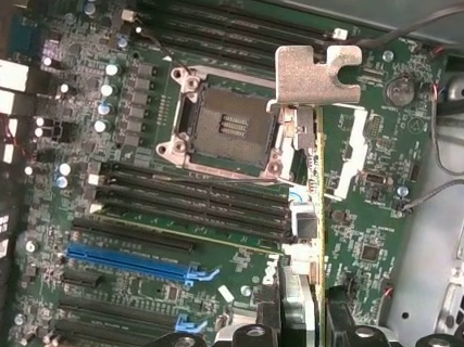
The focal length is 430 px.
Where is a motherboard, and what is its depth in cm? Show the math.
Location: (175, 187)
Edge pixels: (24, 164), (401, 210)
Size in the image = √((401 - 24)² + (210 - 164)²) = 380 px
Physical size ≈ 27.9 cm
Distance from the camera = focal length × physical size / size in the image = 430 × 27.9 / 380 = 31.6 cm
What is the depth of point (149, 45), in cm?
30.5
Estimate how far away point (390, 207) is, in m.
0.324
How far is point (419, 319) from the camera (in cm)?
35.0
